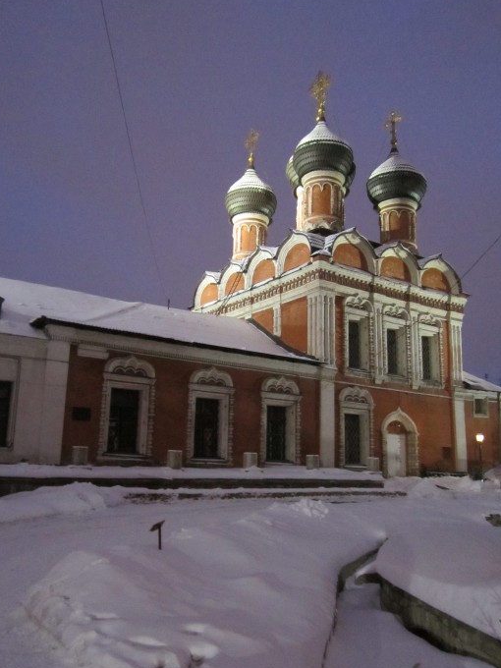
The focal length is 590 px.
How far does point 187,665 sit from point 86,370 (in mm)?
11635

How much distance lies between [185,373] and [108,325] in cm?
247

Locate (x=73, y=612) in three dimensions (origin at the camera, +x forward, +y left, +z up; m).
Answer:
(3.96, 1.20, -1.88)

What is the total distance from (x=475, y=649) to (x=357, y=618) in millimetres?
1395

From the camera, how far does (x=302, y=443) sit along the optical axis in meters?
18.3

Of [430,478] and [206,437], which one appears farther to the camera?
[430,478]

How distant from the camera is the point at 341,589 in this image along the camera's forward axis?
22.3 feet

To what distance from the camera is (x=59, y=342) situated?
1392 cm

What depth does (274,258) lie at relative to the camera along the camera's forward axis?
22.5 m

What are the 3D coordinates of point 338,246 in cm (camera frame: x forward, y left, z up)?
(2138, -317, 317)

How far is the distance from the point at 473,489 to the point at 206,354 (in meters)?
9.41

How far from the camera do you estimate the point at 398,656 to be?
4902 millimetres

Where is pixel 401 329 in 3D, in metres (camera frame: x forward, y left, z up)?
(22.64, -5.77, 0.17)

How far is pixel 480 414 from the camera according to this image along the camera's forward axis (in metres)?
23.8

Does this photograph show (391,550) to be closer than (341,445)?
Yes

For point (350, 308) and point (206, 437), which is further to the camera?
point (350, 308)

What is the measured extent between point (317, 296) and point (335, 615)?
15.3 metres

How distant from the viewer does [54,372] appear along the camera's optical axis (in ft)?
45.0

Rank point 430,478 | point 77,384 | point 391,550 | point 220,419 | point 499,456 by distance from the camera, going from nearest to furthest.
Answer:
point 391,550
point 77,384
point 220,419
point 430,478
point 499,456

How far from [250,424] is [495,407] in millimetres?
12338

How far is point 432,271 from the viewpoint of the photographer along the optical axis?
24.3 metres

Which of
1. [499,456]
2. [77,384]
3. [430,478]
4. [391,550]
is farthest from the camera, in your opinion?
[499,456]

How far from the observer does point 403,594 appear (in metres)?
5.90
